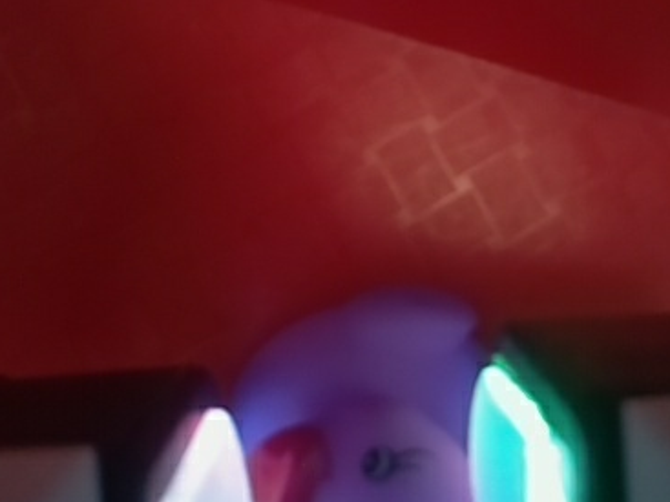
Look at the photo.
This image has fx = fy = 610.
Q: depth from camera for the surface at (506,41)
(Unit: millimetres)
A: 66
Q: So how far is the surface at (199,322) from the surface at (630,302), in millimetres?
A: 53
Q: Distance between the surface at (117,289) and the surface at (33,86) please
(Unit: millimetres)
A: 25
